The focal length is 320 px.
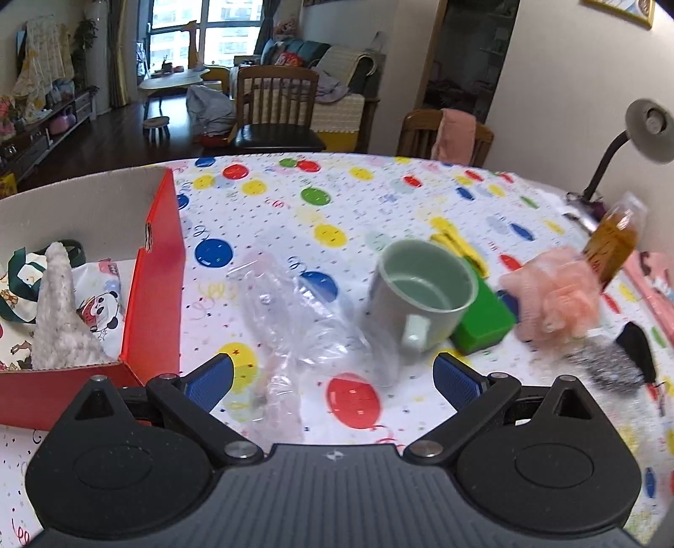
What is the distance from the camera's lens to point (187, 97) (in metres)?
1.927

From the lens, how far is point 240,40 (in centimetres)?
349.5

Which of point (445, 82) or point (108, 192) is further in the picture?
point (445, 82)

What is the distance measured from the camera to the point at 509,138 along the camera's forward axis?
38.75 inches

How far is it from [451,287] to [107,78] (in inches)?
190.71

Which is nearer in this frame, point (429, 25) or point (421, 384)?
point (421, 384)

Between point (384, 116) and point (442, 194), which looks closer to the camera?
point (442, 194)

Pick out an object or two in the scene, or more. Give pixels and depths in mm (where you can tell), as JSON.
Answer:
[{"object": "panda-print pack", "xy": [103, 304], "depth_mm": 209}, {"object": "crumpled clear plastic bag", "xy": [291, 312]}, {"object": "patterned bag", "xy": [17, 291]}, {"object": "fluffy grey cloth", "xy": [57, 312]}, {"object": "table", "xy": [295, 211], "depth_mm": 416}, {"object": "pale green mug", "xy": [417, 295]}]

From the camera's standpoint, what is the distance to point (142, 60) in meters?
3.166

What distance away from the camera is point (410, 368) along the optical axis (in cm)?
26.7

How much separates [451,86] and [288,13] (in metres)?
2.439

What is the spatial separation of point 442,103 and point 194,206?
11.350 feet

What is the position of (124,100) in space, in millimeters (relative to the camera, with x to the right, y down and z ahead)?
(-2923, -2527, 3147)

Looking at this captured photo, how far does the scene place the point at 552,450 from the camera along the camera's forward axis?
0.045 meters

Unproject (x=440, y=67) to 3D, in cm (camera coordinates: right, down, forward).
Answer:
(161.7, -322.5, 377.4)

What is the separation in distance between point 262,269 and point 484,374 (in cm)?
24.9

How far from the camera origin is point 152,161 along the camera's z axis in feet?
6.698

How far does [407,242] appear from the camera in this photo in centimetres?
27.4
